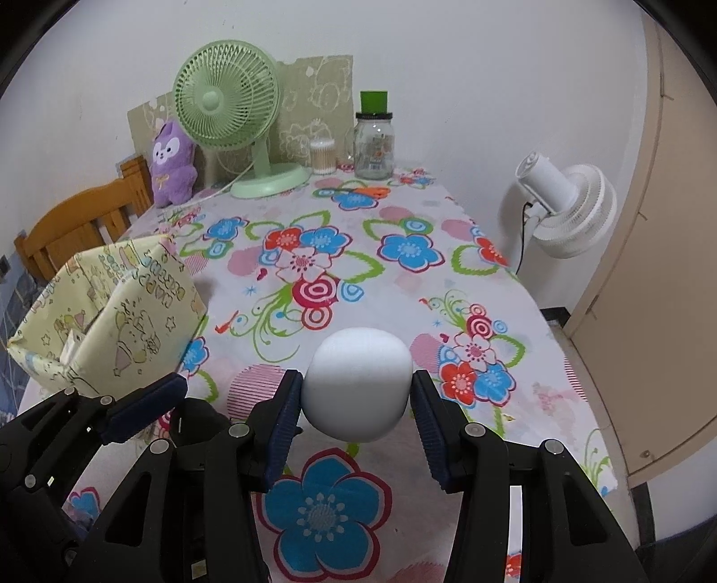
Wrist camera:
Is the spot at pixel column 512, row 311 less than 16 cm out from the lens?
no
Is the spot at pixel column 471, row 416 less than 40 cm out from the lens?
yes
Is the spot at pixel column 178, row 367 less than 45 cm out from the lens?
yes
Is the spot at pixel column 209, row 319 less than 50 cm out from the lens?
yes
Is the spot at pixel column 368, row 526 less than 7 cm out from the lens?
no
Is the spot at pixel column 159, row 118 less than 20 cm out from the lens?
no
